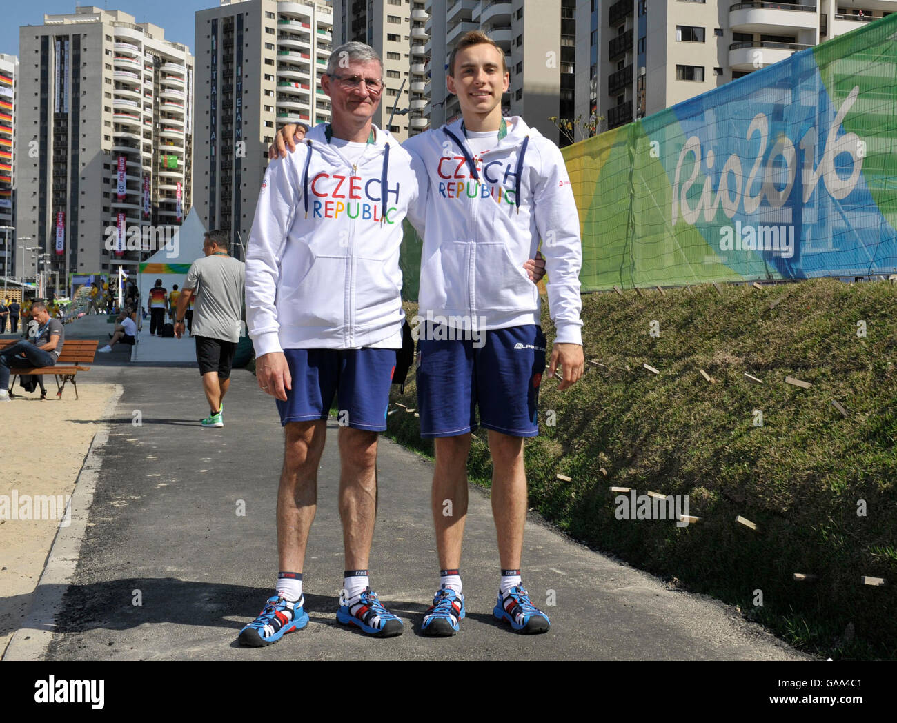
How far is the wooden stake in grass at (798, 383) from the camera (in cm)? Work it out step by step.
Opposite edges: (784, 378), (811, 386)
True span ≈ 15.6 cm
Span in pixels = √((811 - 784)² + (386 - 378)²) = 28 px
Focal length ≈ 920 px
Distance from the camera = focal length × true span / span in pixels = 920 × 15.6 / 28 = 512.6 cm
